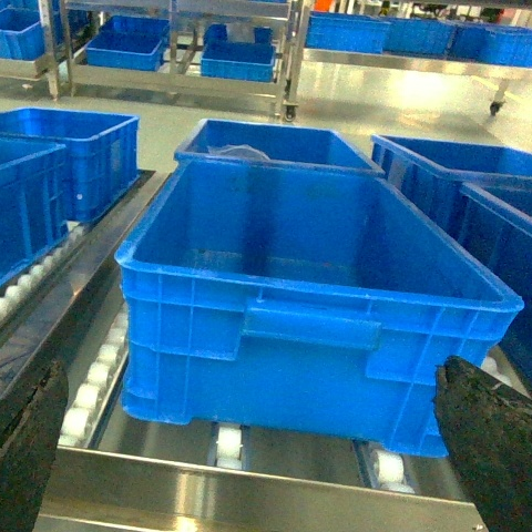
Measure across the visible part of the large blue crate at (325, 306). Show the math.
Actual size: about 29.7 cm
Endpoints: (122, 280), (505, 330)
Size in the image = sqrt((505 - 122)^2 + (330 - 280)^2) = 386 px
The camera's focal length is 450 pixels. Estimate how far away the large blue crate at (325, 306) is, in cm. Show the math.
Depth = focal length * actual size / size in the image = 450 * 29.7 / 386 = 34.6 cm
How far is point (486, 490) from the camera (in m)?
0.09
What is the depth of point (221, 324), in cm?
36.0
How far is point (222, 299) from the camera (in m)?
0.35
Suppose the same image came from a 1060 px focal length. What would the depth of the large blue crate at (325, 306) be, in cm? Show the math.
Depth = focal length * actual size / size in the image = 1060 * 29.7 / 386 = 81.6 cm
